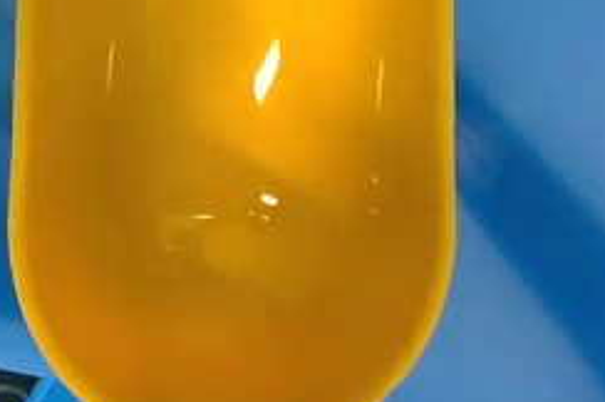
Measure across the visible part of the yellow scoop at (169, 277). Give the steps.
Real span ~ 5.4 cm
Opposite edges: (16, 277), (447, 277)
Span in pixels = 447 - 16 = 431 px
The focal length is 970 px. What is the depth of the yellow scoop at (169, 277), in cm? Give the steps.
Distance = focal length * real span / span in pixels = 970 * 5.4 / 431 = 12.2 cm
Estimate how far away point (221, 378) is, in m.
0.115
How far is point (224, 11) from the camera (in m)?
0.116
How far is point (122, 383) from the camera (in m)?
0.116
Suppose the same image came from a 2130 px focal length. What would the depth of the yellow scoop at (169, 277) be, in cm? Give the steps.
Distance = focal length * real span / span in pixels = 2130 * 5.4 / 431 = 26.7 cm
